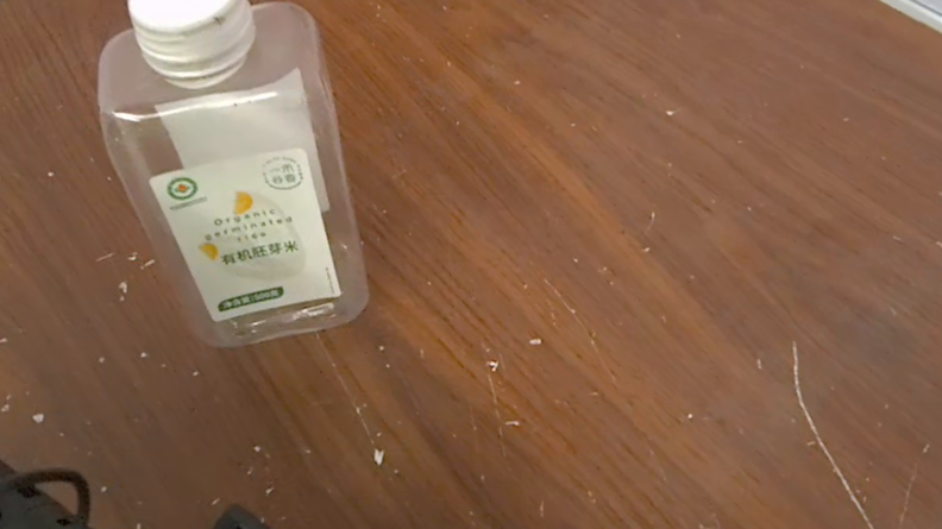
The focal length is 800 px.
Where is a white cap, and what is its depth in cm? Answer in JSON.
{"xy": [192, 10], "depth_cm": 26.9}
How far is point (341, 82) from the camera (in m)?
0.498
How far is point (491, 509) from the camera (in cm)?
33.4
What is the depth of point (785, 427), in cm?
34.9
